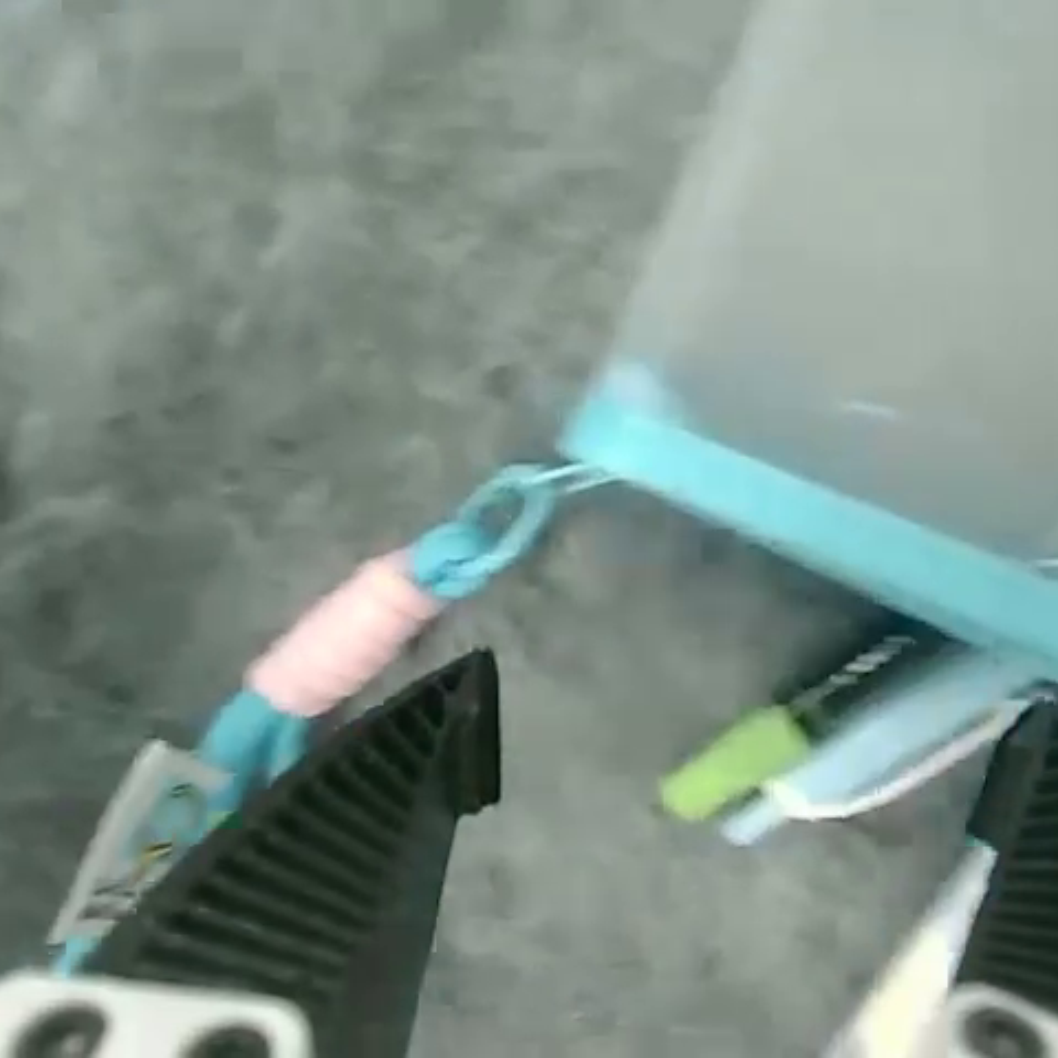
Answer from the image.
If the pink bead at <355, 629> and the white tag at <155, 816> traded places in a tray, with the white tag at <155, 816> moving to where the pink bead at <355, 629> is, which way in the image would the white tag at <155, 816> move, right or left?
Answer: right
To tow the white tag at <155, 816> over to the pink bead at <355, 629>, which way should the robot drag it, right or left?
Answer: right
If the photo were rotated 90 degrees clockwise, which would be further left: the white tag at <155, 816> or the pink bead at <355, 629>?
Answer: the white tag
